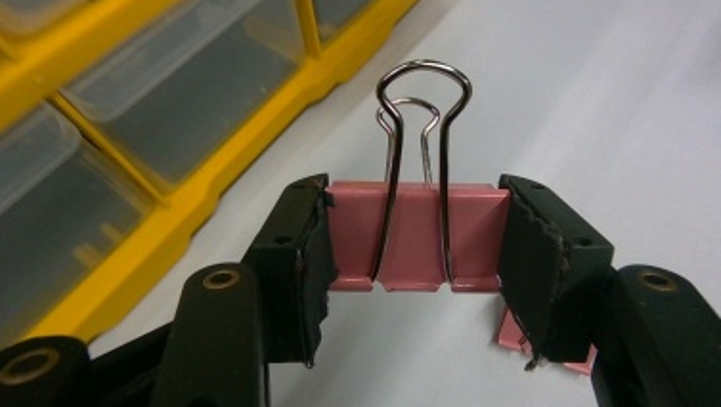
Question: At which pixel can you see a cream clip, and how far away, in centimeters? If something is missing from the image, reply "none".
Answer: none

Question: What distance is there between the spot at pixel x=502, y=230 and the pink binder clip near x=412, y=234? A rough figure will do. If something is missing from the image, reply "none".
Answer: 2 centimetres

Question: Please tell me the depth of the spot at pixel x=94, y=169 as seen from the camera. A rough figure will do.
Answer: 17 centimetres

Question: Range to the spot at pixel x=616, y=354? A rough figure will do.
Answer: 7 centimetres

